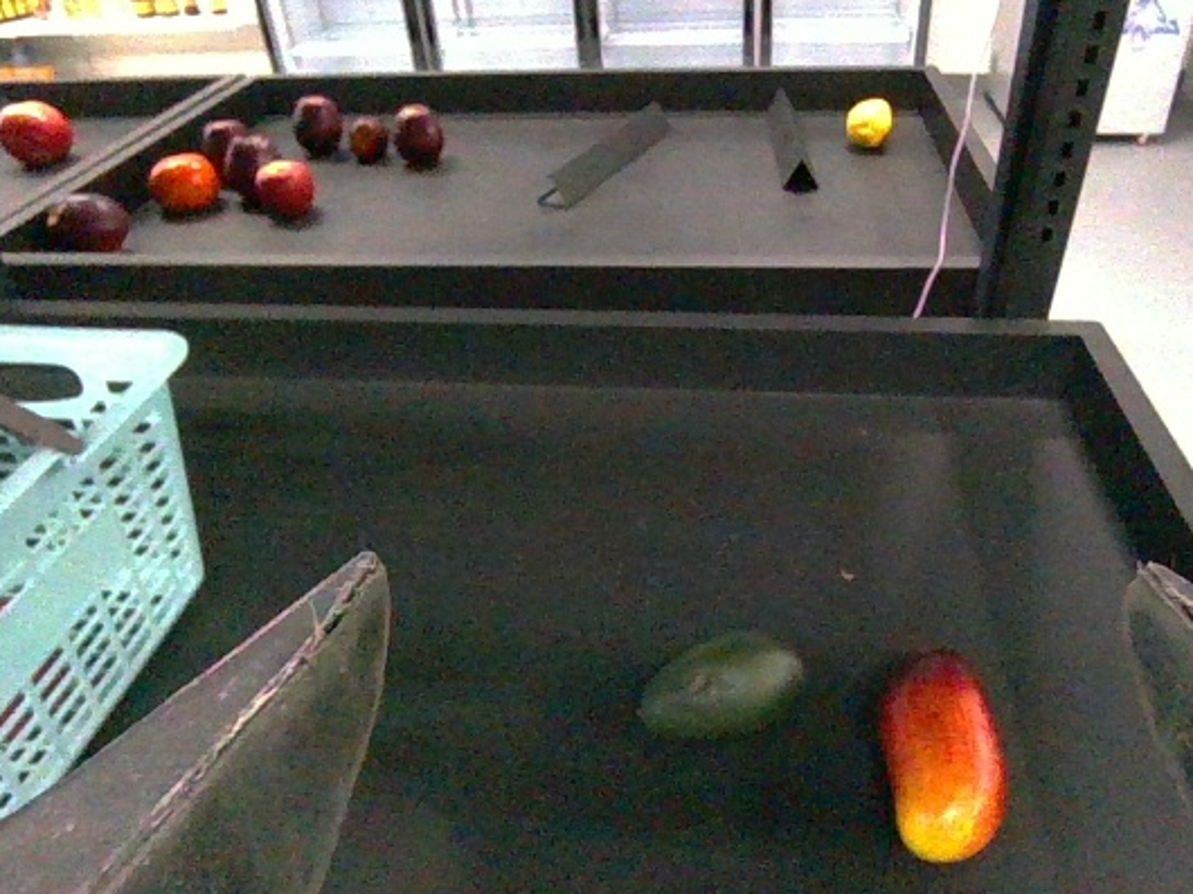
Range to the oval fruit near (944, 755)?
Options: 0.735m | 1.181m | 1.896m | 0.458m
0.458m
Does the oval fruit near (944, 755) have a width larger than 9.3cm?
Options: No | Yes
No
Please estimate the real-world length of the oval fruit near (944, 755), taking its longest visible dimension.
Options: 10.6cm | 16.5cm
10.6cm
